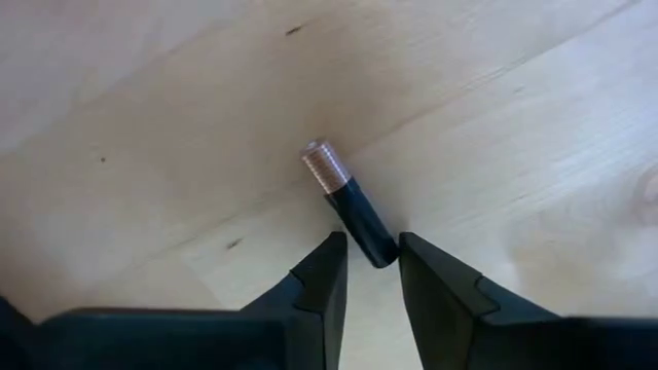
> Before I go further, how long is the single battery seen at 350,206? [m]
0.045m
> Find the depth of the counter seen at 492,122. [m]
0.094m
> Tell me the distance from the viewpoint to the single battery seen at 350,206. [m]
0.096m
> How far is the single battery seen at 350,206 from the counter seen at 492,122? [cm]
4.7cm
